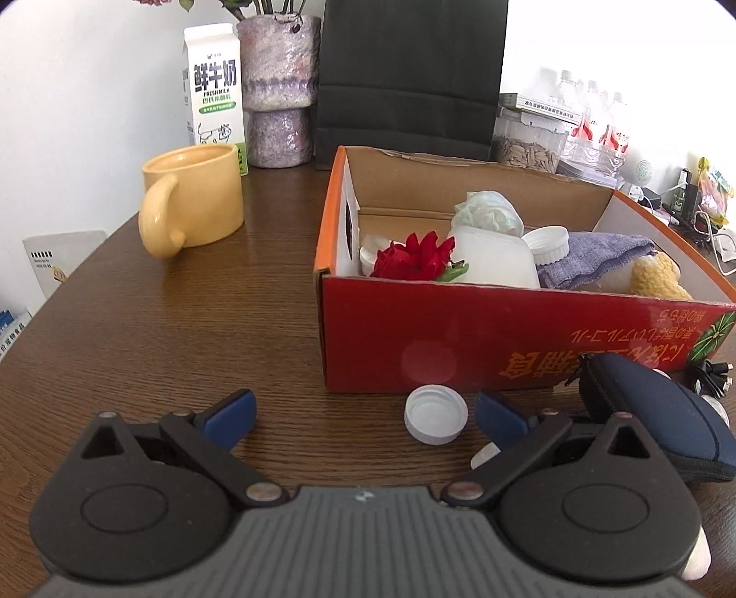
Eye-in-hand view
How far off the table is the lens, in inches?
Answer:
5.4
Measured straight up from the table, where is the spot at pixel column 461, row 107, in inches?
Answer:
4.3
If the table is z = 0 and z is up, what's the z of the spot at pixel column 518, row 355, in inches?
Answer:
1.2
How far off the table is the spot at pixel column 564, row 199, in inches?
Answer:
1.6
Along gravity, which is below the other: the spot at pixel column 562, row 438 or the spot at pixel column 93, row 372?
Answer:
spot at pixel column 93, row 372
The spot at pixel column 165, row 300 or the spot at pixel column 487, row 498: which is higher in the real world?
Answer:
spot at pixel column 487, row 498
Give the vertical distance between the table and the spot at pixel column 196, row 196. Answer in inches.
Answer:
1.9
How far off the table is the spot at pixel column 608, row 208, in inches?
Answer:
1.7
